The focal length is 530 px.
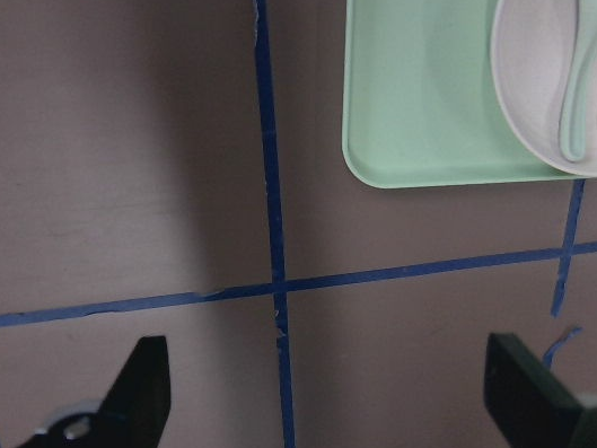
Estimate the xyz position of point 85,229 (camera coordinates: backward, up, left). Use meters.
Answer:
(-0.361, -0.004, 0.147)

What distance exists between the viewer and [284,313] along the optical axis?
0.414 meters

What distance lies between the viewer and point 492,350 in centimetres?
14.0

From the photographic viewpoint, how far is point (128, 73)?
325mm

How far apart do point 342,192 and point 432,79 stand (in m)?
0.099

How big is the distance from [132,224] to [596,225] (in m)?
0.363

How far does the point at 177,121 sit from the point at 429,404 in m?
0.331

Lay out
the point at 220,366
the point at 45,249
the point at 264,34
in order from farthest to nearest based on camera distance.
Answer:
the point at 220,366, the point at 45,249, the point at 264,34

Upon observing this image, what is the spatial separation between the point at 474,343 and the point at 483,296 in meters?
0.047

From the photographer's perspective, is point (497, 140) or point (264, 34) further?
point (497, 140)

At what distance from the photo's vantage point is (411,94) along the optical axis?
1.184 ft

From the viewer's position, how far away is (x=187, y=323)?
403 mm

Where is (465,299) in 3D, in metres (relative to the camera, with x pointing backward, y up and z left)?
(-0.439, -0.062, -0.138)

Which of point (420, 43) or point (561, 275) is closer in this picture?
point (420, 43)

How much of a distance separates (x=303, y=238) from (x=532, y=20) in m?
0.215

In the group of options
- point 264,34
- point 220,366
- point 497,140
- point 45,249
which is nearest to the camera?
point 264,34

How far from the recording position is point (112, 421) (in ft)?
0.347

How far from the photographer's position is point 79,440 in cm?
9.4

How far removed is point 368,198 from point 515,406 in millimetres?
269

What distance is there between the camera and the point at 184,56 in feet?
1.073

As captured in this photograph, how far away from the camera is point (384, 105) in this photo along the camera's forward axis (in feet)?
1.185

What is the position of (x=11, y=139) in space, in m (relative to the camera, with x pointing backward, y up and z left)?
(-0.329, 0.054, 0.181)

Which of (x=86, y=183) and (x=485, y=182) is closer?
(x=86, y=183)
